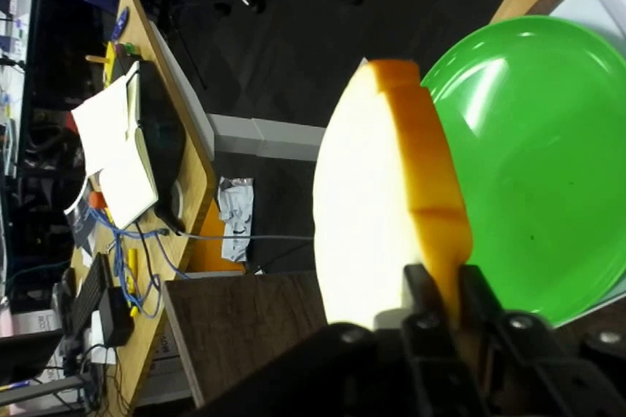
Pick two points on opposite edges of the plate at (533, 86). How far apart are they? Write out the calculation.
Physical size ≈ 15.6 cm
Opposite edges: (516, 18), (591, 304)
Apparent size = √((591 - 516)² + (304 - 18)²) = 296 px
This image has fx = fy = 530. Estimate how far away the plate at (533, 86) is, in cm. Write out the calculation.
Distance from the camera = focal length · physical size / apparent size = 530 · 15.6 / 296 = 27.9 cm
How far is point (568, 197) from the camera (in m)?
0.273
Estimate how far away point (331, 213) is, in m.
0.236
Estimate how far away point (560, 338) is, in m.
0.125
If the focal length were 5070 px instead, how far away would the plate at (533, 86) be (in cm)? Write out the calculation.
Distance from the camera = focal length · physical size / apparent size = 5070 · 15.6 / 296 = 267.2 cm
